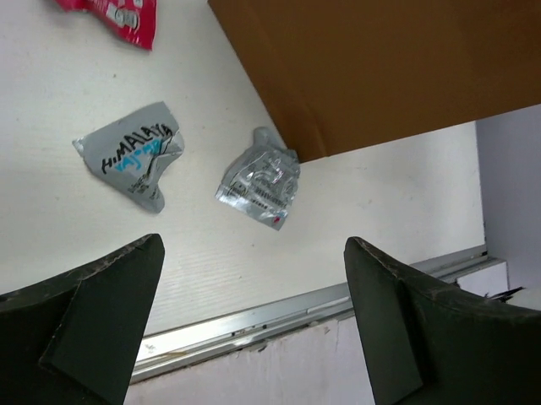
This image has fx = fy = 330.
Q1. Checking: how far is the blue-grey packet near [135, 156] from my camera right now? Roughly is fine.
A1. approx. 11 inches

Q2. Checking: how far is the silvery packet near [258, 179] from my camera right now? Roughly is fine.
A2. approx. 15 inches

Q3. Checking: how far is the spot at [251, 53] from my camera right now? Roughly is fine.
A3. approx. 14 inches

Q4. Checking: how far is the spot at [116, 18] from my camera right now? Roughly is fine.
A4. approx. 11 inches

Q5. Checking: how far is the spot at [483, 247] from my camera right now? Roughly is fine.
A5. approx. 26 inches

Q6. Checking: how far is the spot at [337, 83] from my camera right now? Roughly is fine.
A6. approx. 12 inches

